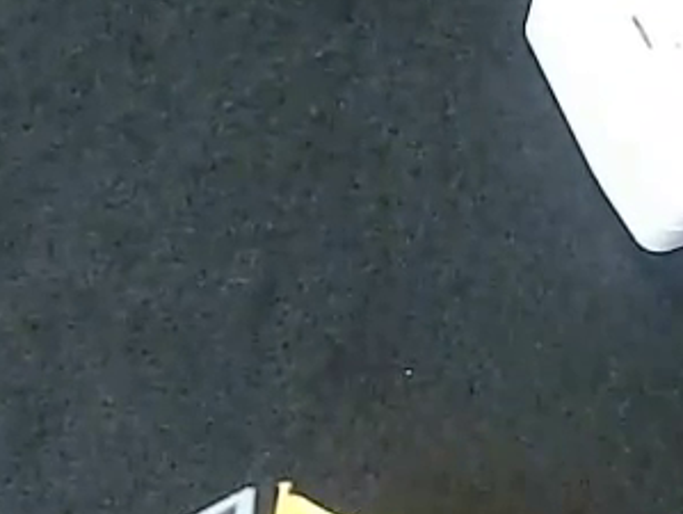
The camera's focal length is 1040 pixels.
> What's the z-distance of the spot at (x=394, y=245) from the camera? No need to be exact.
The depth is 17 cm.
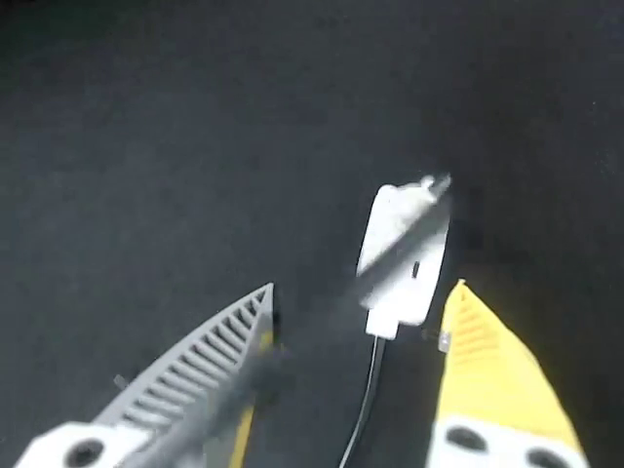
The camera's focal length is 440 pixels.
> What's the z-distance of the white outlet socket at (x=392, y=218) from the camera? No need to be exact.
The depth is 18 cm.
